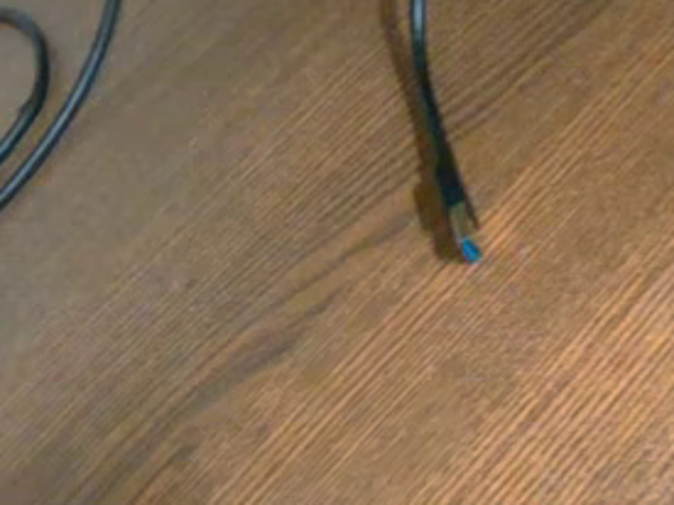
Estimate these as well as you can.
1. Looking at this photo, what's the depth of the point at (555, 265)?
Roughly 22.7cm.
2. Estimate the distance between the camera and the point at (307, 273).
Roughly 26.1cm.
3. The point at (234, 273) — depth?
Roughly 27.3cm.
